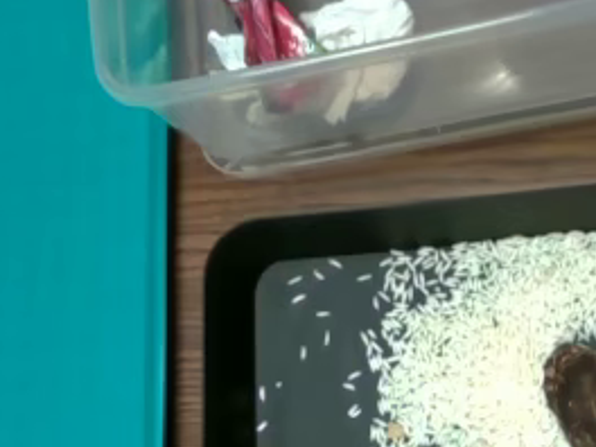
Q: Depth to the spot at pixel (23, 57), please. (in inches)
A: 16.9
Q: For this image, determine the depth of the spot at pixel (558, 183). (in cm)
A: 33.2
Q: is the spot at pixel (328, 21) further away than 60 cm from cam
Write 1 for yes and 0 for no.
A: 0
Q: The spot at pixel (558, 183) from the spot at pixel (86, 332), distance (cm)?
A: 23.9
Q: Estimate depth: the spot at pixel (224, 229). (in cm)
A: 36.9
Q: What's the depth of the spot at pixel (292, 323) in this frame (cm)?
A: 34.3
